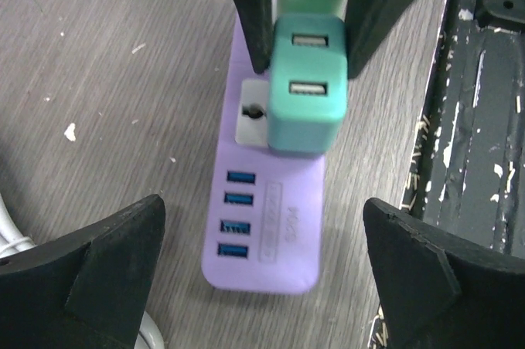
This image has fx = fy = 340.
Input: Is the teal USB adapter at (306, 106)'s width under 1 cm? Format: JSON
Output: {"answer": false}
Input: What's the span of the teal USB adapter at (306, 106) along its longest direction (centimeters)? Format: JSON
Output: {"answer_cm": 5.1}
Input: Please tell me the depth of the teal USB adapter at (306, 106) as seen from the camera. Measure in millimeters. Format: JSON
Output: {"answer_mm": 107}
